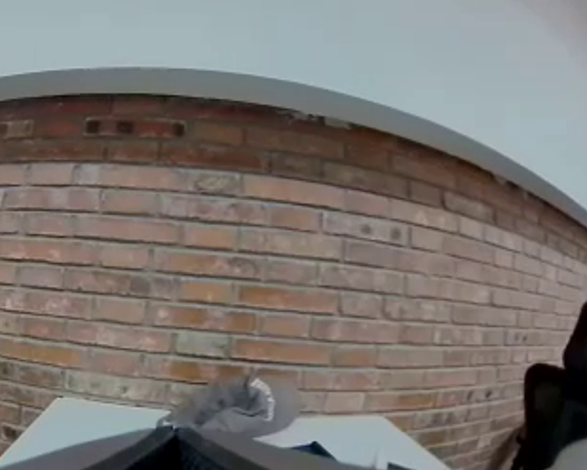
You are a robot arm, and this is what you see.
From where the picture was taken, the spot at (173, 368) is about 53.8 cm away.
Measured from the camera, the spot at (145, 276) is 53.8 cm away.
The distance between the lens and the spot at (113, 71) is 44.1 cm.
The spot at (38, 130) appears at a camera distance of 48.4 cm.
